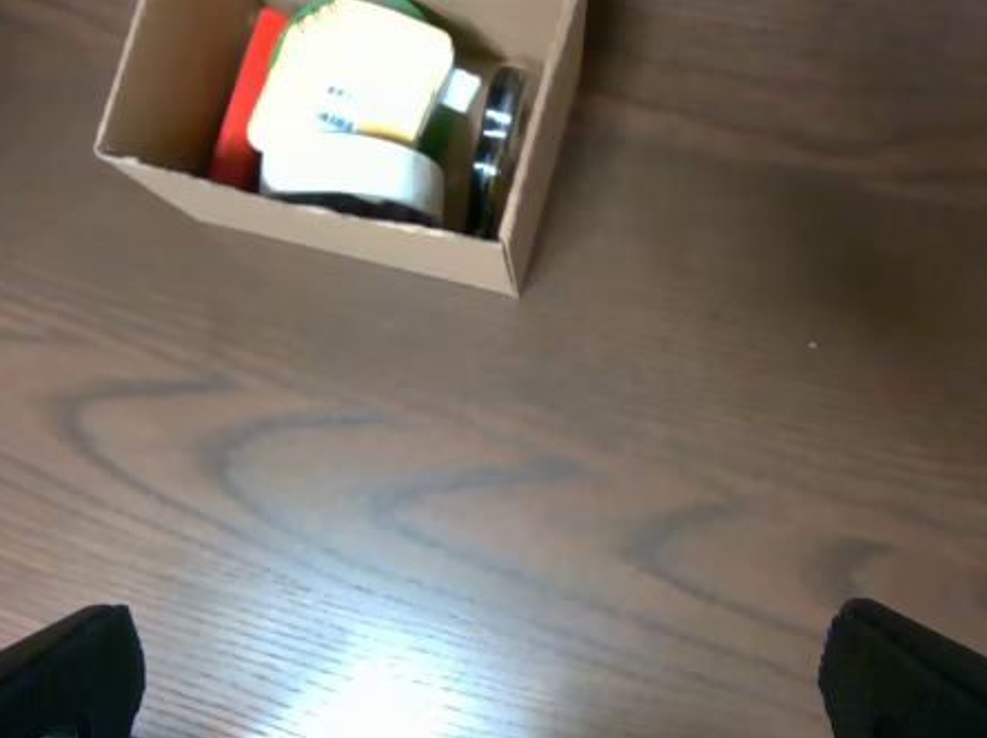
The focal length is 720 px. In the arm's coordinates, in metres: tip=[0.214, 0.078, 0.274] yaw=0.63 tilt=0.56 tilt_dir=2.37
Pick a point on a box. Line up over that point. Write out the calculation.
Box: at (189, 32)
Spot straight below the gripper: (535, 528)
Offset right in the image ≈ -0.166 m
Offset up in the image ≈ 0.240 m
Image right, in the arm's axes = (cos(yaw), sin(yaw)) = (cos(0.63), sin(0.63)) = (0.808, 0.589)
Image up, in the arm's axes = (-sin(yaw), cos(yaw)) = (-0.589, 0.808)
Move = offset right × image right + offset up × image up = -0.166 × (0.808, 0.589) + 0.240 × (-0.589, 0.808) = (-0.275, 0.096) m
Goal = tip + move = (0.214, 0.078) + (-0.275, 0.096) = (-0.061, 0.174) m
Distance to move = √((-0.275)² + 0.096²) = 0.291 m
Lined up to begin with (within 0.02 m)? 0.291 ≥ 0.02, so no
